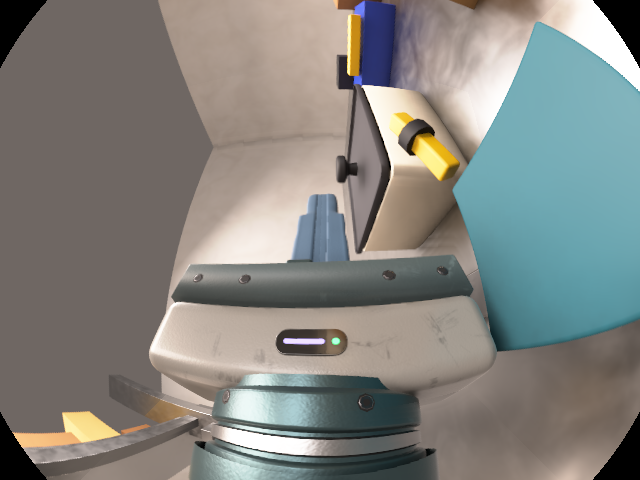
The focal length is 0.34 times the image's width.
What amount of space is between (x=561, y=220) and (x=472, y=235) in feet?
0.14

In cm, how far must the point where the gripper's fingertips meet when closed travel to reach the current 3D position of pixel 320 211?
2.8

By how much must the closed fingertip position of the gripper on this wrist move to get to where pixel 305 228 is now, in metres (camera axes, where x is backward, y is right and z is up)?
(0.042, -0.010, -0.019)

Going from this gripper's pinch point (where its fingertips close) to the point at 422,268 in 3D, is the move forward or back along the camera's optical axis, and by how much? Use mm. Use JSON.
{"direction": "back", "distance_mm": 90}

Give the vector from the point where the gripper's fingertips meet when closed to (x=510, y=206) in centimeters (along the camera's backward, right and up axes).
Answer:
(11.3, 5.6, -1.5)

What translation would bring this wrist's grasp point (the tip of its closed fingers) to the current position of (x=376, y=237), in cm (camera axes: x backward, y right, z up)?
(-8.4, 6.3, -2.3)

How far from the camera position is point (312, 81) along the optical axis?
2.21m

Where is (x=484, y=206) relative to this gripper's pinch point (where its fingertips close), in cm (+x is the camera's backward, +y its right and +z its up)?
(10.0, 5.6, -1.4)

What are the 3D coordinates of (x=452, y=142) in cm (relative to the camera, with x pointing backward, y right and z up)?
(-16.6, 12.5, 9.2)

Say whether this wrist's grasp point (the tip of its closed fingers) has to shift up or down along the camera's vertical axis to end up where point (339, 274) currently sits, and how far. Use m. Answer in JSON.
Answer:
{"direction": "down", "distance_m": 0.037}

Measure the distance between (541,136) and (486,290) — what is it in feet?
0.18

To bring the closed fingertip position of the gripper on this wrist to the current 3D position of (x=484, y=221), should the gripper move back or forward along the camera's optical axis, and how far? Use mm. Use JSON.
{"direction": "back", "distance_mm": 100}

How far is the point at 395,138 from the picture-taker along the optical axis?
165 millimetres

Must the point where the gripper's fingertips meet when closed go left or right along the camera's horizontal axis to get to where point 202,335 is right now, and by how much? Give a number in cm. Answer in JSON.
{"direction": "left", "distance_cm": 3.7}

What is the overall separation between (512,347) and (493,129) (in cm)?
7.0

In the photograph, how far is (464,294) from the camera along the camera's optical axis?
0.204 feet

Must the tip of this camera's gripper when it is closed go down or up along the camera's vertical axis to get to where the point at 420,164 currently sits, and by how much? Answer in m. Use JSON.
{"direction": "up", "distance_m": 0.034}

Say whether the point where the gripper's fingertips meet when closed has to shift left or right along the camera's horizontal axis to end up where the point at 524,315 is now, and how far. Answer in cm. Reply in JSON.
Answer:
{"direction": "right", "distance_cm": 5.7}

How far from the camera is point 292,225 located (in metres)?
2.31

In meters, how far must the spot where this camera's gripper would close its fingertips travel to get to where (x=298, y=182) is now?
2.53
